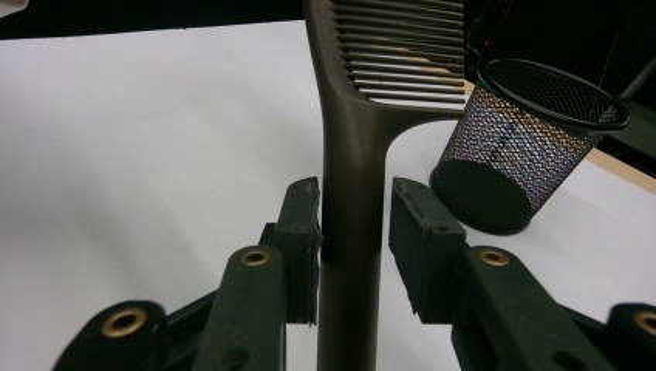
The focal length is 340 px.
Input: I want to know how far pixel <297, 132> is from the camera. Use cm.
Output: 30.0 cm.
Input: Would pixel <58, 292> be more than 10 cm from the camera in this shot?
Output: Yes.
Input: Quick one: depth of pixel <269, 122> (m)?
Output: 0.304 m.
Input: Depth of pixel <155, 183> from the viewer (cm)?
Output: 22.8 cm.
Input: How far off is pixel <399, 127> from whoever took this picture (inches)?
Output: 3.3 in.
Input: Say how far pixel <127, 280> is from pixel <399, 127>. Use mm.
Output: 166 mm.
